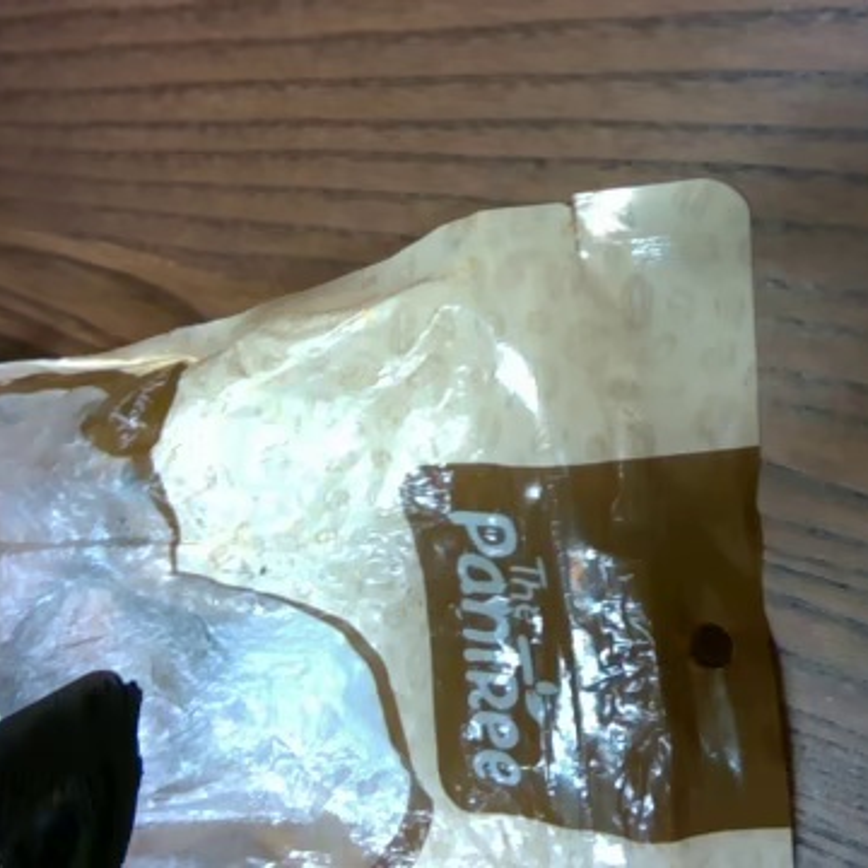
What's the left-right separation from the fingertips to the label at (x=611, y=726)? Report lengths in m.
Right 0.011 m
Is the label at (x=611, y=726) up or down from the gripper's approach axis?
Down
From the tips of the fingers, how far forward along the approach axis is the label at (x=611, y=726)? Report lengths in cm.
3.3 cm
